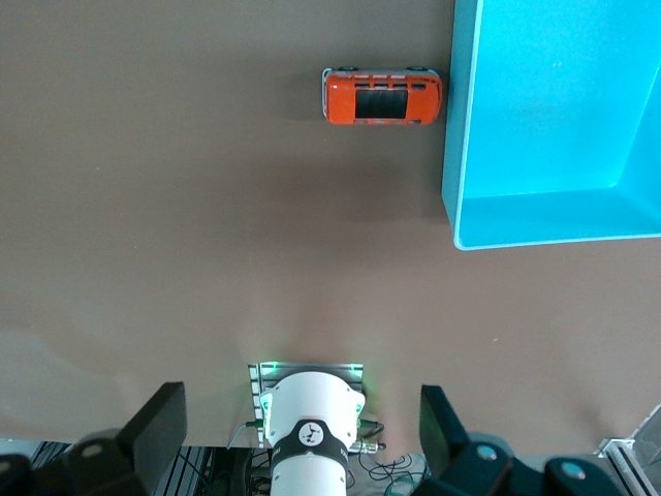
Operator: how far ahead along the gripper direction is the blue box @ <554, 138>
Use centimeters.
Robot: approximately 31.3 cm
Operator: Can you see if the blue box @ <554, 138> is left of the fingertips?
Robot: no
